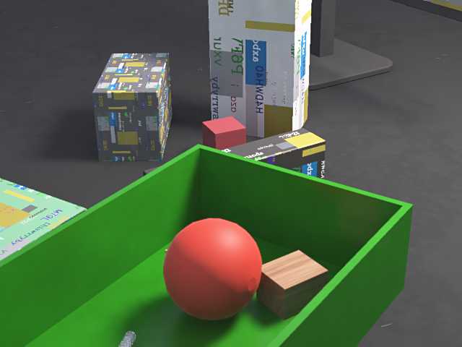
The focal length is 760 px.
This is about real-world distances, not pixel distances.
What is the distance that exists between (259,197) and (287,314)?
0.119m

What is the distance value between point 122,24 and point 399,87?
51.5 centimetres

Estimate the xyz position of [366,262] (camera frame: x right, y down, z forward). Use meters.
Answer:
(0.091, 0.060, 0.510)

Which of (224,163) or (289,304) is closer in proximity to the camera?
(289,304)

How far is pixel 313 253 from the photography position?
63.2 centimetres

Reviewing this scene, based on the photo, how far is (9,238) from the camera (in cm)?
63.5

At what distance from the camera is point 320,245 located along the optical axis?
2.047 feet

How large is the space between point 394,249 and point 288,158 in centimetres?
20.2

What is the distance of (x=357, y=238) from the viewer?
600 mm

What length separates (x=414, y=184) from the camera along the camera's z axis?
75.3 cm

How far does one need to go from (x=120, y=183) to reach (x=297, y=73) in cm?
22.7

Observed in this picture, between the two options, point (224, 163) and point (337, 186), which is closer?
point (337, 186)

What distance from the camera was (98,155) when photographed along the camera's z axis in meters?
0.806

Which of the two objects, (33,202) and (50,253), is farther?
(33,202)

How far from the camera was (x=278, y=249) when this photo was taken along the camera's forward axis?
64.5 cm

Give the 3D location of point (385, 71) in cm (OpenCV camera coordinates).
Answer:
(21.4, -14.0, 104.5)

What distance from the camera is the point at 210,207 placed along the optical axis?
68.0cm
